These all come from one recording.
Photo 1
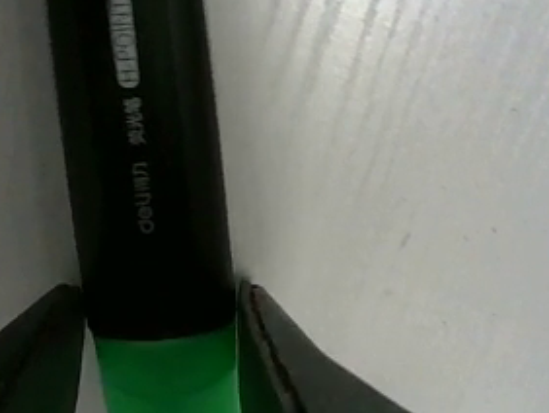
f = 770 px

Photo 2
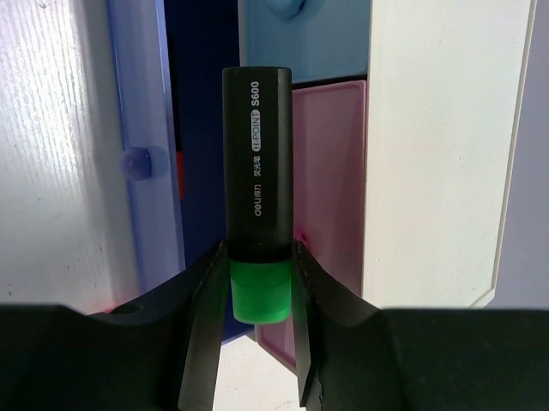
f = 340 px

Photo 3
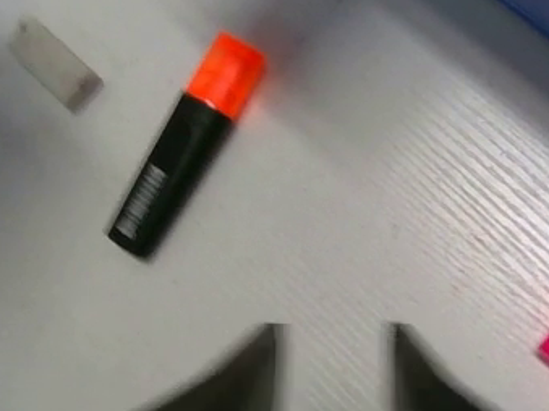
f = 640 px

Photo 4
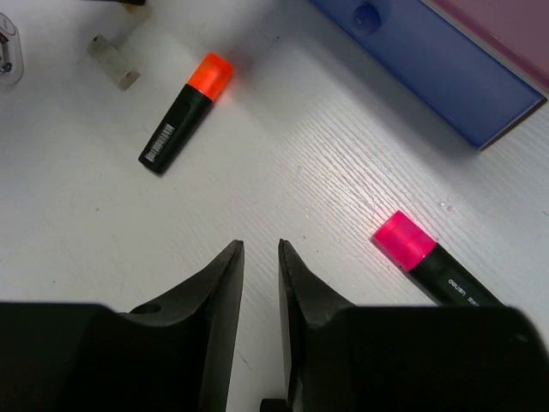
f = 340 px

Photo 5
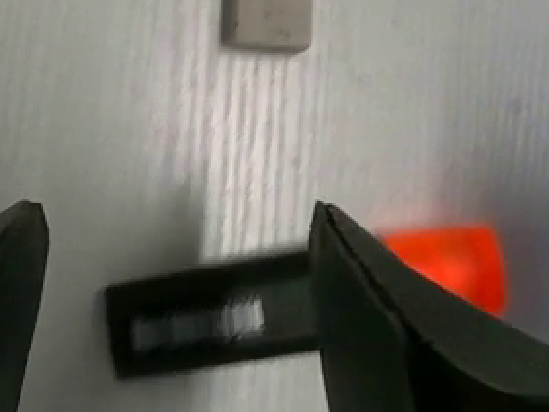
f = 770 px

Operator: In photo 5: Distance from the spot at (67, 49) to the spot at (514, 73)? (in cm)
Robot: 12.8 centimeters
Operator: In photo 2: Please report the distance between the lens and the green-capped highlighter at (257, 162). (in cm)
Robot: 12.6 centimeters
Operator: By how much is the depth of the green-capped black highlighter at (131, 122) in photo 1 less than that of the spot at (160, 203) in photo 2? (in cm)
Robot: 6.1 centimeters
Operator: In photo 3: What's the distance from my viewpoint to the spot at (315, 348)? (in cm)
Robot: 25.4 centimeters
